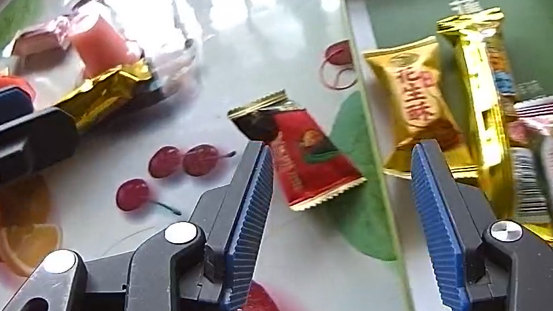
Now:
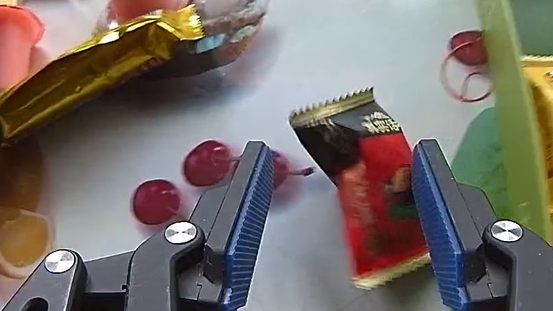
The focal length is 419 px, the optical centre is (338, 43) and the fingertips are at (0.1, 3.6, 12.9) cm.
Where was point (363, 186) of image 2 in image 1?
[283, 145]
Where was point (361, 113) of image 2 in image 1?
[277, 105]
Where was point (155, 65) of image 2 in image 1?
[122, 103]
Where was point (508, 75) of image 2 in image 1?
[356, 62]
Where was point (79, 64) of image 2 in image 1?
[68, 108]
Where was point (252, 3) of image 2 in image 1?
[185, 51]
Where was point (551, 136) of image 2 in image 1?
[391, 97]
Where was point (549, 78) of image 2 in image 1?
[391, 60]
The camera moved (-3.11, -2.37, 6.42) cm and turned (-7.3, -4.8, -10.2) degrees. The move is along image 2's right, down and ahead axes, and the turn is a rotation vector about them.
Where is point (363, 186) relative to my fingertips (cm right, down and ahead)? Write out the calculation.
In image 1: (283, 145)
Lens distortion: small
Without the rotation = (283, 145) rotated by (7.3, 4.8, 10.2) degrees = (307, 82)
Disparity in y = 82 - 186 = -104 px
Pixels from centre = 82 - 43 = 39 px
Depth = (focal length · move down - pixels from centre · move ahead) / disparity = (419 · (-2.37) - 39 · 6.42) / (-104) = (-993.03 - 250.38) / (-104) = -1243.41 / (-104) = 12.0 cm
Right of the camera ≈ 0.8 cm
Down from the camera ≈ 4.2 cm
Offset = (right, down, depth) - fingertips = (0.8, 4.2, 12.0) - (0.1, 3.6, 12.9) = (0.7, 0.6, -0.9) cm
Between the fingers? yes
